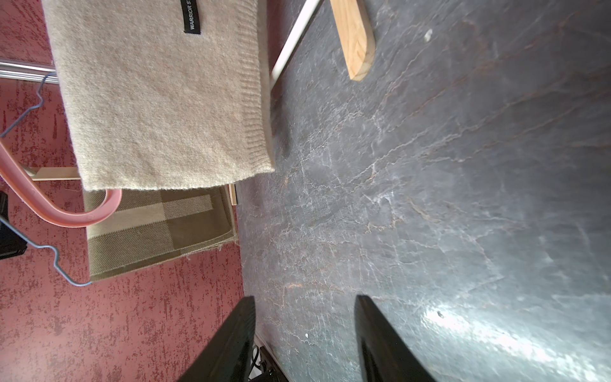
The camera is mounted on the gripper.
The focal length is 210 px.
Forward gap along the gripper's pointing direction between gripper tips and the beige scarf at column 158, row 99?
~213 mm.
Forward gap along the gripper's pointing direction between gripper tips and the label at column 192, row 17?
~256 mm.
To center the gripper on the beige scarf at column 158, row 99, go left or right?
Left.
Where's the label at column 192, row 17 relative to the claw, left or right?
Left.
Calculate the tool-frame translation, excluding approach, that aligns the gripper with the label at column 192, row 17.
136 mm to the left; 144 mm up.
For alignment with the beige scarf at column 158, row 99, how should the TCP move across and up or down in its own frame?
177 mm to the left; 61 mm up.
